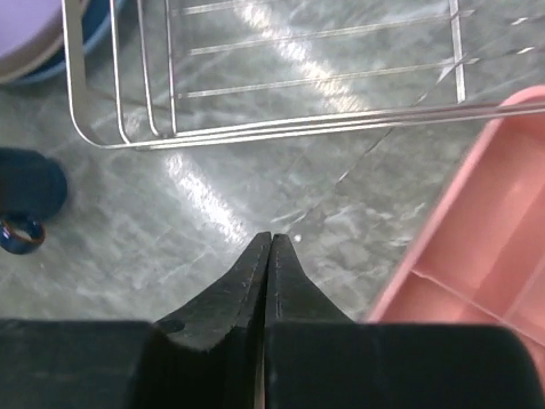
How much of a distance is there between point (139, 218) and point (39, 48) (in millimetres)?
142

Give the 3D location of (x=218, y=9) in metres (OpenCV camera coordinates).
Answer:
(-0.041, -0.148, 0.336)

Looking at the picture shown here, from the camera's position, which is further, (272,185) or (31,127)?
(31,127)

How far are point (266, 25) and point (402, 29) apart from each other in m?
0.10

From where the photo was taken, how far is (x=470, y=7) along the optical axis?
29.7 cm

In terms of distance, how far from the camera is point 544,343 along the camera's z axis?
29.1cm

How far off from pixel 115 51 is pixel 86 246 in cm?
15.7

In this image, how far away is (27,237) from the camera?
0.32 metres

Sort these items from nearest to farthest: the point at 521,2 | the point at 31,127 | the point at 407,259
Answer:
the point at 407,259 → the point at 521,2 → the point at 31,127

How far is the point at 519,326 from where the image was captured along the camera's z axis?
29.6cm

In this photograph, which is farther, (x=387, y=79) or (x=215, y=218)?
(x=215, y=218)

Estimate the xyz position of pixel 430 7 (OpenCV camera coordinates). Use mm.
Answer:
(110, -137, 302)

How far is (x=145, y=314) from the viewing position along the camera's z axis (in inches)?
14.33

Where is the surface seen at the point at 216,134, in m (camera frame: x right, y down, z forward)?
(-0.042, -0.053, 0.338)

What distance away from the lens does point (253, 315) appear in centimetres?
8.3

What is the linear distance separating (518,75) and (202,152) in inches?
9.05

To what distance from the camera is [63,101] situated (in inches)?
14.52

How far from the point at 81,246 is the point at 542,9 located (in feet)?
1.26

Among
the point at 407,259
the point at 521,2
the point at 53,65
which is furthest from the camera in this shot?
the point at 53,65

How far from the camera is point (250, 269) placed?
10.9cm

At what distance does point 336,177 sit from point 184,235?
0.13m

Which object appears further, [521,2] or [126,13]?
[126,13]

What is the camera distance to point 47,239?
0.38 m
